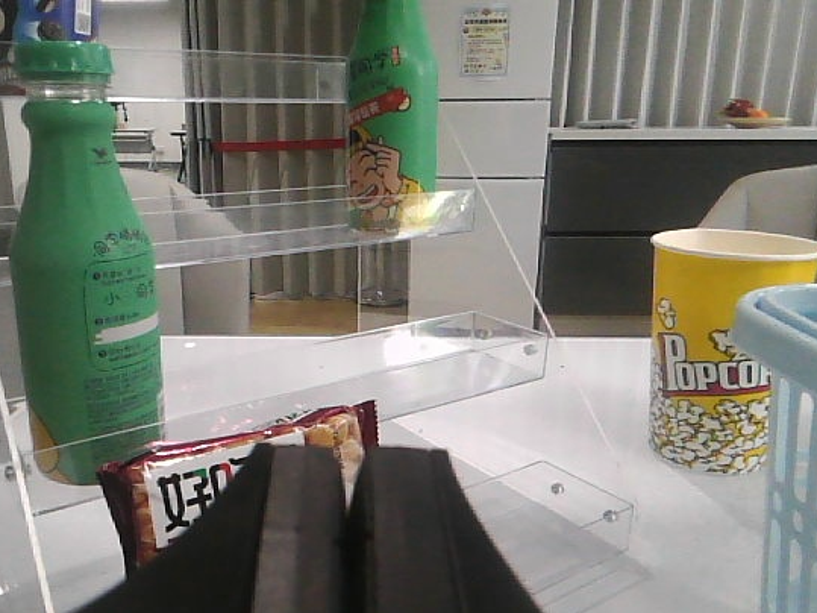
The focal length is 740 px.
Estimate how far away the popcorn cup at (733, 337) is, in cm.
59.9
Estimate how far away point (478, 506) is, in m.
0.548
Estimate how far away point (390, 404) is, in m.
0.449
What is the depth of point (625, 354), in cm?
87.8
